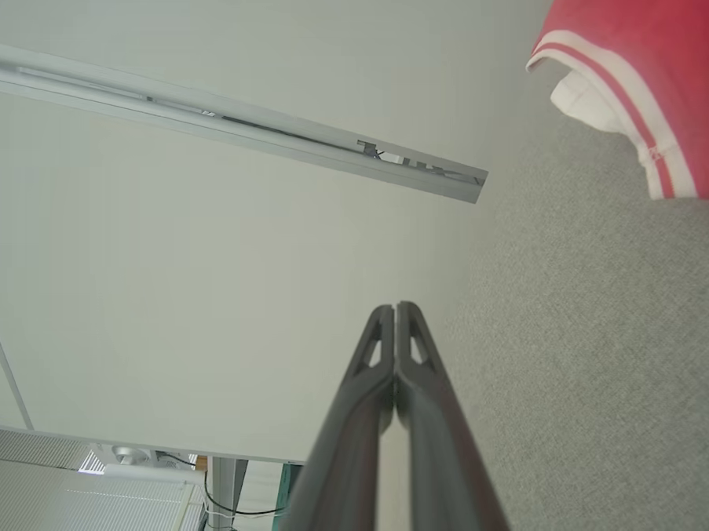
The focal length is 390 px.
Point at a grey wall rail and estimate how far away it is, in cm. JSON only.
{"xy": [422, 172], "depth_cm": 74.1}
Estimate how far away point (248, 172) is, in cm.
72.3
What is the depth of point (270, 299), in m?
0.872
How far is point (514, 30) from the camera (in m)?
0.614
